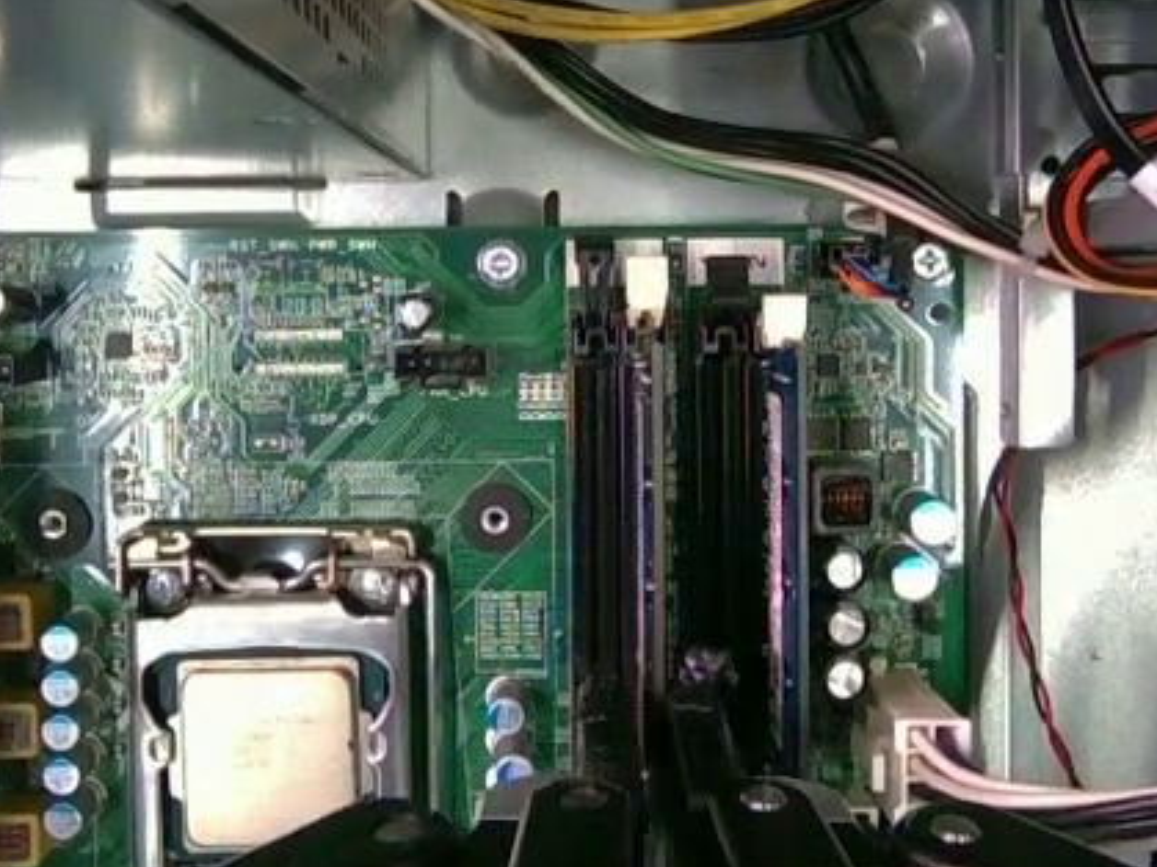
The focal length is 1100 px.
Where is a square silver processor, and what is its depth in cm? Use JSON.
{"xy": [269, 730], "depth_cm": 18.1}
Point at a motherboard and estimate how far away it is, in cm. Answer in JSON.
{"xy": [133, 550], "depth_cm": 18.1}
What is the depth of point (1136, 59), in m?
0.192
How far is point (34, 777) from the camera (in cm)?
18.4
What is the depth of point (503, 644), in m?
0.187
